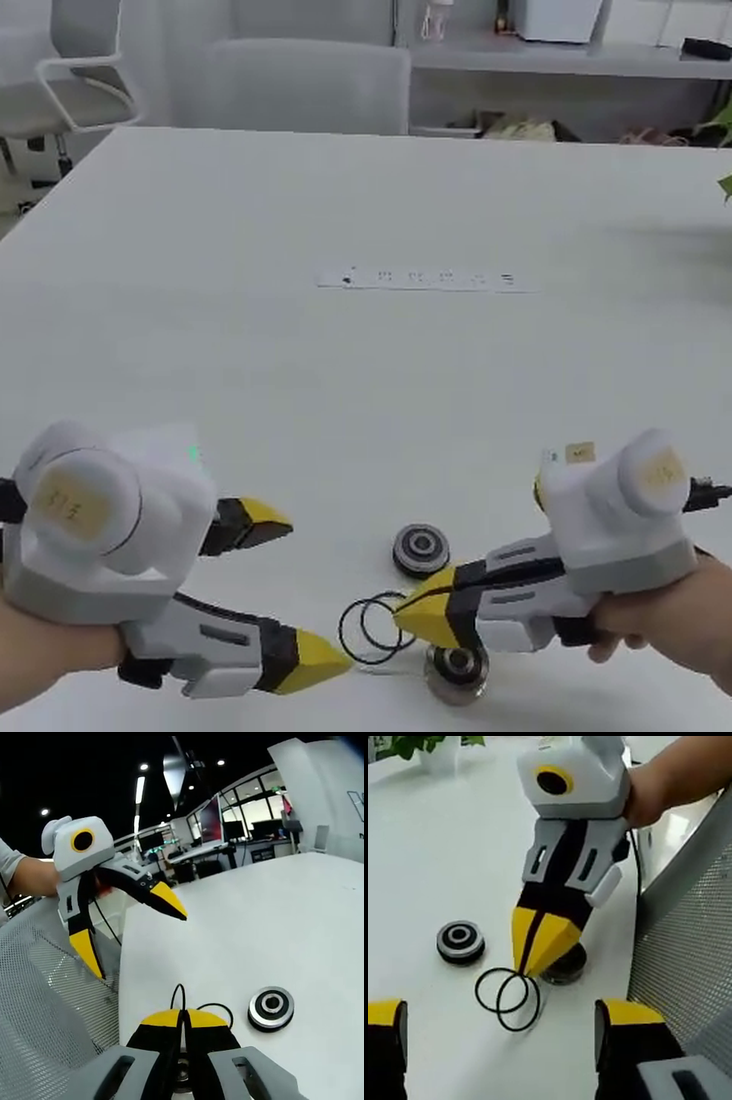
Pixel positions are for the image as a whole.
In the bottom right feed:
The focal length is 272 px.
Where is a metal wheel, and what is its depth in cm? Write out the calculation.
Position in the image: (459, 940)
Endpoints: (437, 942), (484, 942)
Span in pixels = 484 − 437 = 47 px
Real span ≈ 4.2 cm
Depth = focal length × real span ÷ span in pixels = 272 × 4.2 ÷ 47 = 24.3 cm
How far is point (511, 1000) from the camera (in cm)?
20.5
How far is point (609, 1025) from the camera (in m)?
0.085
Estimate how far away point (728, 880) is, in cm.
19.4
